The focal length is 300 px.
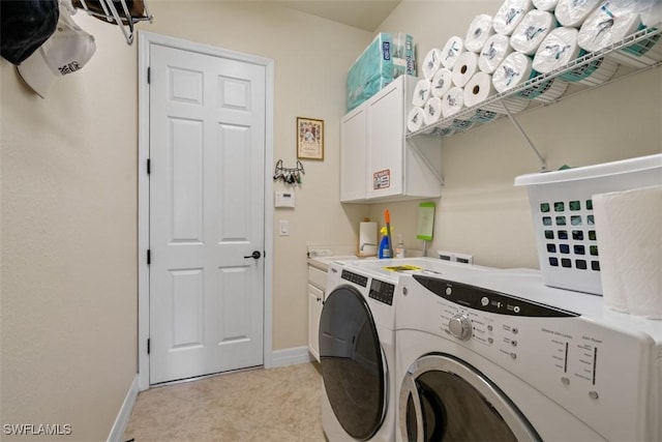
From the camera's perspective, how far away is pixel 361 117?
7.41ft

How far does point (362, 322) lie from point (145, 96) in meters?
2.07

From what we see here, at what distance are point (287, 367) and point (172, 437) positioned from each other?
904 millimetres

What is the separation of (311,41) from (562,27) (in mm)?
1988

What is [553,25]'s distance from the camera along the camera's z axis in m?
1.03

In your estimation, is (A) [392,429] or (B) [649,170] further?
(A) [392,429]

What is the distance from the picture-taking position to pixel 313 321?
2297 millimetres

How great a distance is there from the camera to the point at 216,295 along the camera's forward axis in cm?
221

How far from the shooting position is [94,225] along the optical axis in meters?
1.25

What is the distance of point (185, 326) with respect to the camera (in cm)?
214

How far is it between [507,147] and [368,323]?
3.67 ft

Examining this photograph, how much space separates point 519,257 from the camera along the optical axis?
141 centimetres

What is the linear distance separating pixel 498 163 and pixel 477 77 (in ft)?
1.50

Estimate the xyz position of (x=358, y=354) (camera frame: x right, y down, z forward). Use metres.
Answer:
(0.11, 0.55, 1.22)

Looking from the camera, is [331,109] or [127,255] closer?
[127,255]

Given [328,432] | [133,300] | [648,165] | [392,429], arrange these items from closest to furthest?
1. [648,165]
2. [392,429]
3. [328,432]
4. [133,300]

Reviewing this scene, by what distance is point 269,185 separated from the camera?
2346 millimetres

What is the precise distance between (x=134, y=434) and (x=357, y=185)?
80.7 inches

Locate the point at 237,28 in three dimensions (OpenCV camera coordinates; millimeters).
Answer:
(-726, -1492, 2293)

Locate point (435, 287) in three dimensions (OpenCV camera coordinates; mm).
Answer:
(312, 197, 879)

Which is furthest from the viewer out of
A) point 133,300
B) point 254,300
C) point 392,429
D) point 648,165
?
point 254,300

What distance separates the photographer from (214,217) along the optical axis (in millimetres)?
2213

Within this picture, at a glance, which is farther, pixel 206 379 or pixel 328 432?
pixel 206 379
